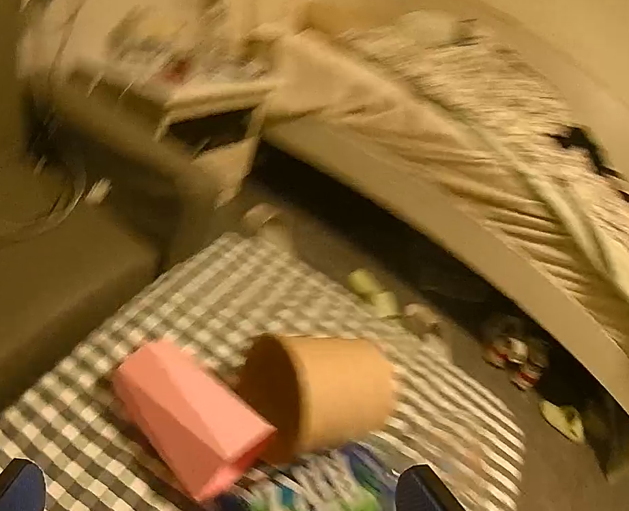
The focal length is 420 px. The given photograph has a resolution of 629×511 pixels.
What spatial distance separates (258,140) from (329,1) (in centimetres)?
84.3

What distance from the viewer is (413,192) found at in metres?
1.242

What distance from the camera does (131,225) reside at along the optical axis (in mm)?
719

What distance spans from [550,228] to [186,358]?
45.63 inches

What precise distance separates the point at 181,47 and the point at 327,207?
2.719 ft

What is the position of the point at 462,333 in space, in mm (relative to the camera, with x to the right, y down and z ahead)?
(526, 247, 1401)

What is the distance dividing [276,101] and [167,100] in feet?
1.716

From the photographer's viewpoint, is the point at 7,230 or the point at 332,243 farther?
the point at 332,243

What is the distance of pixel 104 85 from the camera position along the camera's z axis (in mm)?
899

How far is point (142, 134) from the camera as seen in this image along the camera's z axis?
711 mm

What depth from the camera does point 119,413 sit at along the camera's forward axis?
0.248 metres

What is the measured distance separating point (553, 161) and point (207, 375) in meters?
1.304

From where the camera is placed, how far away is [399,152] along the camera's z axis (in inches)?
48.86

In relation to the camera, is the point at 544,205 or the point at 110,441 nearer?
the point at 110,441

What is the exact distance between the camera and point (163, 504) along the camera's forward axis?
0.699 feet

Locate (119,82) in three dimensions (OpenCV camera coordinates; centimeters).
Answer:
(-43.5, -44.0, 88.0)

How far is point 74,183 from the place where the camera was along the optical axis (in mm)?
736

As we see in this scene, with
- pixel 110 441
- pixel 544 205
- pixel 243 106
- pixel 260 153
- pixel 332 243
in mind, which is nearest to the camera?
pixel 110 441

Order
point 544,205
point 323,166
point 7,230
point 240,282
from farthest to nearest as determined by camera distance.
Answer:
point 323,166 → point 544,205 → point 7,230 → point 240,282

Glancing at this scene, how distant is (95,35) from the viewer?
94.6 cm

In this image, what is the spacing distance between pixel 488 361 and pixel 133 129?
4.157 feet

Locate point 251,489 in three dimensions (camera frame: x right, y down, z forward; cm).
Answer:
(-3.0, 12.1, 19.4)
